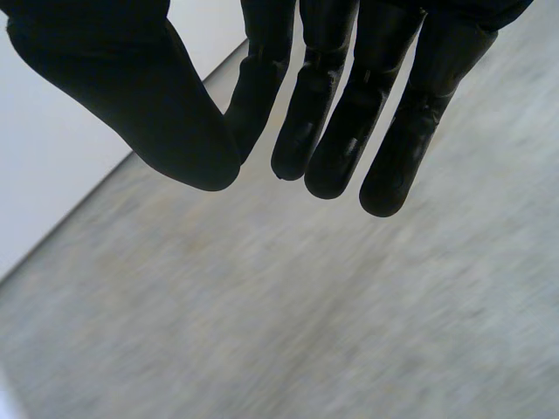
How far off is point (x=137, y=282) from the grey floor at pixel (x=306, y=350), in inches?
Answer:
13.4 inches
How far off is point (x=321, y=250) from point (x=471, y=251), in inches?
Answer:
9.0 inches
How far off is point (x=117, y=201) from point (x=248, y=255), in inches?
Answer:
13.7 inches
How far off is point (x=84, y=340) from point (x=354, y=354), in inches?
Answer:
18.7 inches
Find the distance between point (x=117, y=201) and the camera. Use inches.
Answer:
29.8 inches
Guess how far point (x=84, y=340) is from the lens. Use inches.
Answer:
24.3 inches
